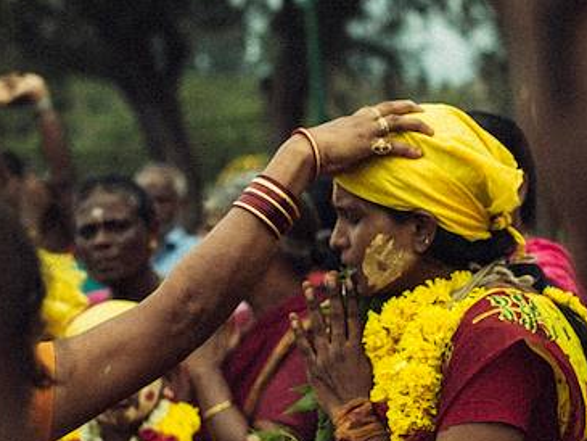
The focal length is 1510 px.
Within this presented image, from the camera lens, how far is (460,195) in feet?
10.5

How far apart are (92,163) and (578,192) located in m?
25.4

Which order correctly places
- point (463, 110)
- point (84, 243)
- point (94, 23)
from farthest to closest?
point (94, 23) → point (84, 243) → point (463, 110)

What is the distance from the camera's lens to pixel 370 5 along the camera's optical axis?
17385 mm

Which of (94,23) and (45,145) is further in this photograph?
(94,23)

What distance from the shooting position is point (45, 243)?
721cm

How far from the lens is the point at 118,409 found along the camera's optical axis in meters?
4.04

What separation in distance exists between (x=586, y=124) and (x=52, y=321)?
7.47ft

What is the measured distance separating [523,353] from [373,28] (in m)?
15.0

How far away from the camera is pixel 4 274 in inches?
54.7

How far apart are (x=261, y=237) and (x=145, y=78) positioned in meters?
16.1

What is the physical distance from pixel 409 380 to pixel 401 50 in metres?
15.1

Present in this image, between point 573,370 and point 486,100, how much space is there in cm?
1382

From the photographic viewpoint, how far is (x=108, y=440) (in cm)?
408

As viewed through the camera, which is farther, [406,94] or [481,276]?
[406,94]

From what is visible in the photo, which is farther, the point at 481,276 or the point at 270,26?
the point at 270,26

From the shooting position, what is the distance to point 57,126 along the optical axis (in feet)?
25.9

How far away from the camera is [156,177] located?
8894 mm

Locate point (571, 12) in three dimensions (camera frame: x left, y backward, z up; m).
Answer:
(-0.19, -1.02, 0.14)

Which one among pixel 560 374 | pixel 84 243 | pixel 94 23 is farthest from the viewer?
pixel 94 23

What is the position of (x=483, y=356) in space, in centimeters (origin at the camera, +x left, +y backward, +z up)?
(-37, -293, -26)

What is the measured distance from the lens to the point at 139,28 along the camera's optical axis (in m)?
18.3

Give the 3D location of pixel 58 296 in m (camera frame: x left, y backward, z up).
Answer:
(0.51, -3.35, -0.17)
